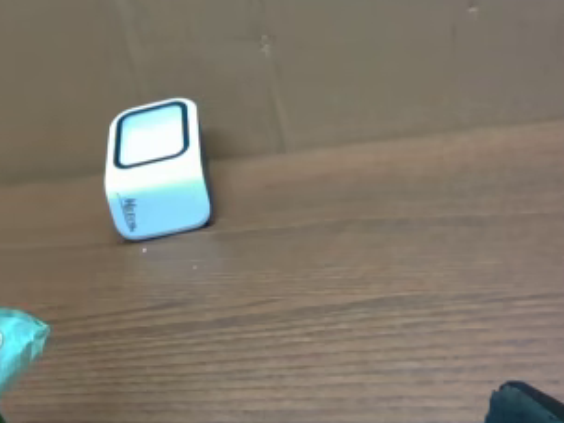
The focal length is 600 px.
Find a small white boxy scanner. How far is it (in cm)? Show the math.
Pixel: (154, 182)
Endpoints: (107, 176), (202, 162)
Span in pixels = sqrt((202 - 107)**2 + (176 - 162)**2) = 96 px
Actual span ~ 8.7 cm
Depth = focal length * actual span / span in pixels = 600 * 8.7 / 96 = 54.4 cm
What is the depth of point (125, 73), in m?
0.673
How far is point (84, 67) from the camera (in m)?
0.685
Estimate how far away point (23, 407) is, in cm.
39.1
